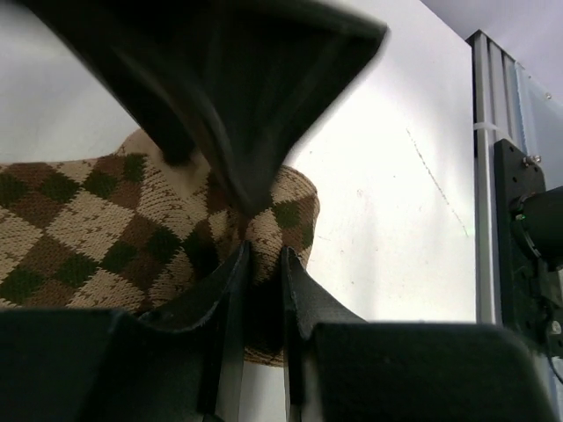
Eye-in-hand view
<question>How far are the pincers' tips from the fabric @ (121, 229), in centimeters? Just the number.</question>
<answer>5.9</answer>
